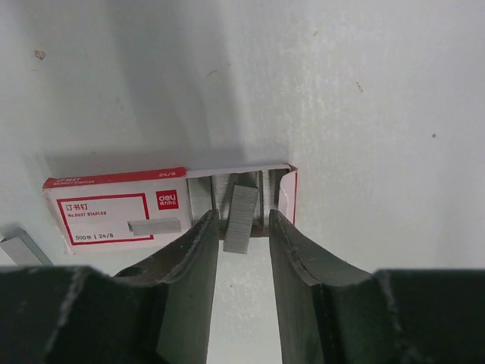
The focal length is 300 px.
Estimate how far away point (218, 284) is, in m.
0.187
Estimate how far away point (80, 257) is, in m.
0.169
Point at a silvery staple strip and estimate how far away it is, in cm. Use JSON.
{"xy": [154, 227], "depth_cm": 14.9}
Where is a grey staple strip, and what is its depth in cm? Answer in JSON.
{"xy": [245, 196], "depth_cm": 15.2}
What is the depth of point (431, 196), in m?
0.168
